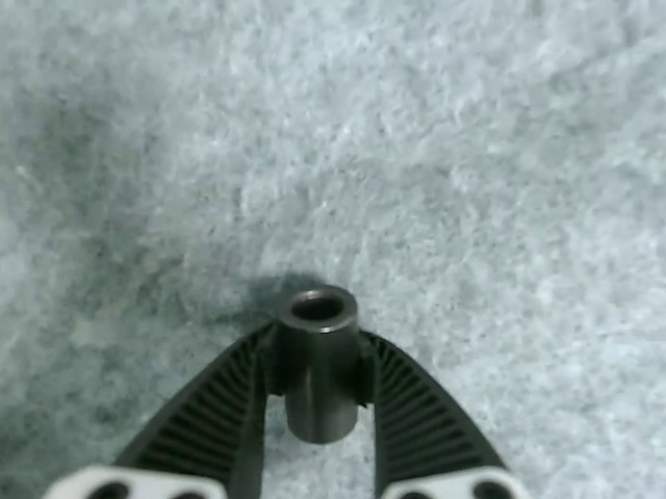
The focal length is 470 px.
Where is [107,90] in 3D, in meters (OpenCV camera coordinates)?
(-0.072, -0.048, 0.142)

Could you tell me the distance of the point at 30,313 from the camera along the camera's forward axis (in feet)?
0.477

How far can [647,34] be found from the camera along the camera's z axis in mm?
121

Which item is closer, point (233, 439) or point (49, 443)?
point (233, 439)

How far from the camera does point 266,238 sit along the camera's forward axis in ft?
0.443

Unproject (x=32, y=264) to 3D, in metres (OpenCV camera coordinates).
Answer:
(-0.097, 0.004, 0.145)

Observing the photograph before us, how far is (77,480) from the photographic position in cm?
6.9

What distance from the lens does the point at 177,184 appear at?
13.9 centimetres

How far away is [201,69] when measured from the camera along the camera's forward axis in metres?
0.138

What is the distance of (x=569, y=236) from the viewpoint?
124 millimetres

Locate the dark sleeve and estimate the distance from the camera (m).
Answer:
[315, 379], 0.109 m

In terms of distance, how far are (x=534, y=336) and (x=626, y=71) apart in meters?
0.073

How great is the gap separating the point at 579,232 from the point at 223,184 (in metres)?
0.099

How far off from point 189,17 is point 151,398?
11.3cm

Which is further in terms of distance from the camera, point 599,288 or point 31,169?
point 31,169

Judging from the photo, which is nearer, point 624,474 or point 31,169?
point 624,474

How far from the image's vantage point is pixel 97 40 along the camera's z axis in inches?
5.60

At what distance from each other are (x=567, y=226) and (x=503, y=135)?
2.9cm
